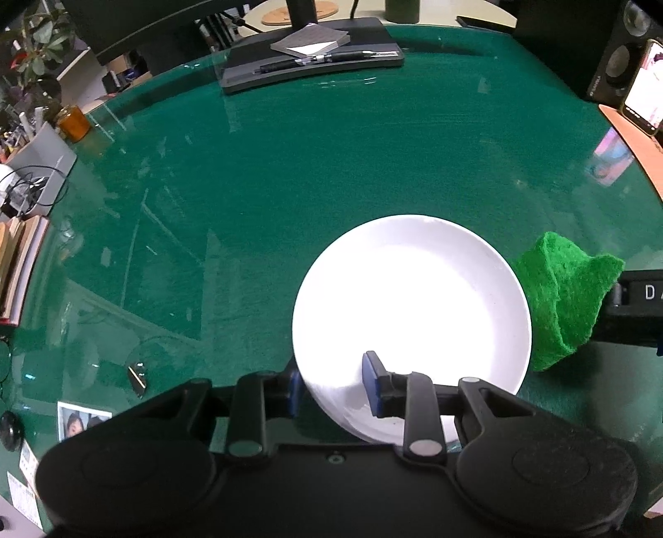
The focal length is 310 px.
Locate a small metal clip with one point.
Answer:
(136, 374)

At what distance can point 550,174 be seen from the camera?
0.939 feet

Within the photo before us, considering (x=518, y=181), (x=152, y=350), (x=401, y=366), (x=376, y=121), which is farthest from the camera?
(x=376, y=121)

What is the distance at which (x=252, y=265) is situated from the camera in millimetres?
274

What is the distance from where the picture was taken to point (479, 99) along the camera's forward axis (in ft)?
1.143

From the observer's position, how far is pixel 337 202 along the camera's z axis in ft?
0.955

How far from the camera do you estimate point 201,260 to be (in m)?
0.282

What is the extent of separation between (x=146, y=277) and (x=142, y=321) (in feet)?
0.164

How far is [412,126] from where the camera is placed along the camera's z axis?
328mm

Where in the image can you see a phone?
(646, 87)

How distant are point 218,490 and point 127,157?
51.5cm

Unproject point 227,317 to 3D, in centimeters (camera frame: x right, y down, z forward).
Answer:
(-9.6, 2.7, 25.7)

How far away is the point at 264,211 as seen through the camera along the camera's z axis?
296 mm

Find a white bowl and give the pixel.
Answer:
[414,314]

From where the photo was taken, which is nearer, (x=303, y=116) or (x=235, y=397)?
(x=235, y=397)

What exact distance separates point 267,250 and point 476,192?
0.713 feet

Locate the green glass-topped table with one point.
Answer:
[249,207]

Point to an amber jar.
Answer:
(72, 122)

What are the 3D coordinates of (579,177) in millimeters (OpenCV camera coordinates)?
(310, -139, 281)

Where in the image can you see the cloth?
(563,297)

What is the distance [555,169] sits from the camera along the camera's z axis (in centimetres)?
28.9

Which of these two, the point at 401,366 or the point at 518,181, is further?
the point at 518,181

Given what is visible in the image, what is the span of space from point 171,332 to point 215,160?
0.705ft
